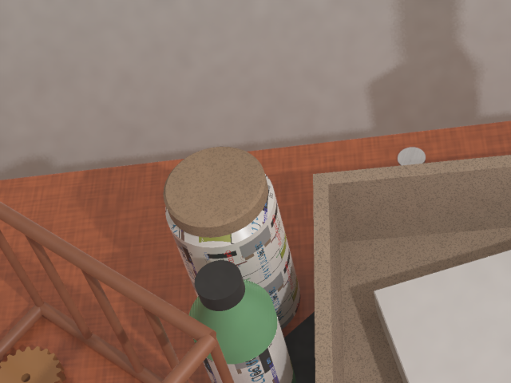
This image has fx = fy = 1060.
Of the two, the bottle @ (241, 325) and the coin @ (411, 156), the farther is the coin.
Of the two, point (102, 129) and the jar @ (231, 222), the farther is point (102, 129).
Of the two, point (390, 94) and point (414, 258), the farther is point (390, 94).
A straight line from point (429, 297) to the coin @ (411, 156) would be 6 inches long.
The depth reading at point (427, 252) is 32 inches.
